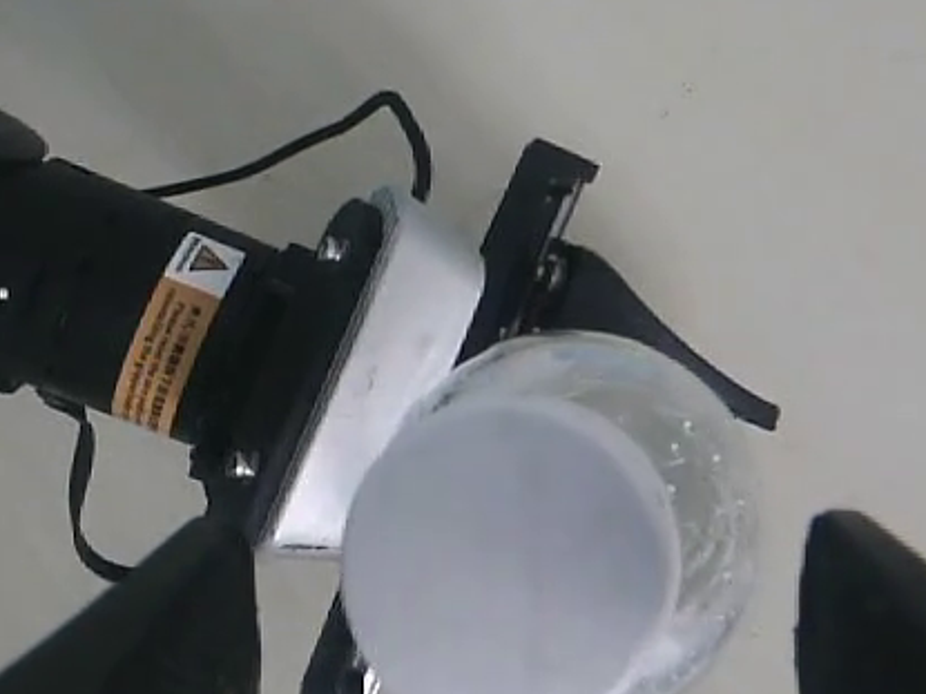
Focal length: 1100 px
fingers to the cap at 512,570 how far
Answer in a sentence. It measures 0.7 centimetres.
